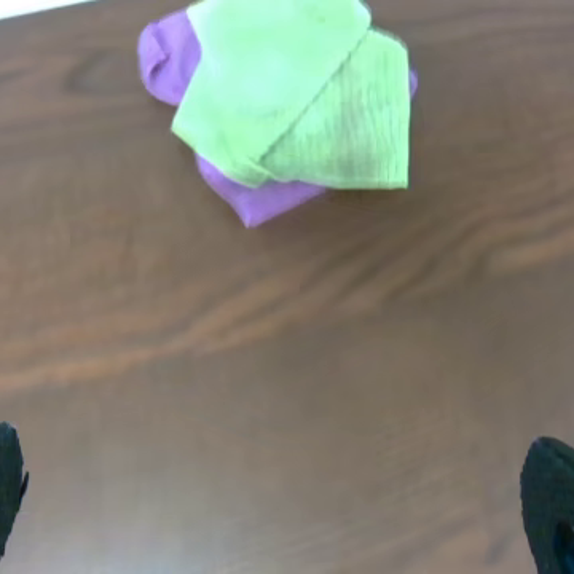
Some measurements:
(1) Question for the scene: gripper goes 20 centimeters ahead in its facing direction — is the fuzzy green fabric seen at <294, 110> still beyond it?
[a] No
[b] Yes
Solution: b
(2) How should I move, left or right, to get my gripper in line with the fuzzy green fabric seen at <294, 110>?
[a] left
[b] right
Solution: b
